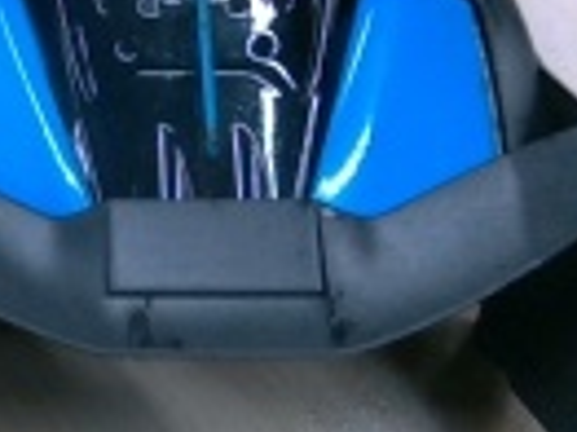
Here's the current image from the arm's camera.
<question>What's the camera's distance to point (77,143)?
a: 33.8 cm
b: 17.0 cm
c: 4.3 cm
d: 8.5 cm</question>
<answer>d</answer>
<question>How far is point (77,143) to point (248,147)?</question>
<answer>1.6 cm</answer>
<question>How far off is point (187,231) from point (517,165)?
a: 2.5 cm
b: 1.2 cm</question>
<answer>a</answer>
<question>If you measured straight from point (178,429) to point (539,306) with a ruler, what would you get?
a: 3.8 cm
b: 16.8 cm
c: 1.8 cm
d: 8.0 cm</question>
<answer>a</answer>
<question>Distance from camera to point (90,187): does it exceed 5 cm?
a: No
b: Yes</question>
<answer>b</answer>
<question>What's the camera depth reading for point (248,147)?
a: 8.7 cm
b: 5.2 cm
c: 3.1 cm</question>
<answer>a</answer>
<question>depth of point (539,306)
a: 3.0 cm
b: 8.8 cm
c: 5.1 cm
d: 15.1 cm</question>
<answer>b</answer>
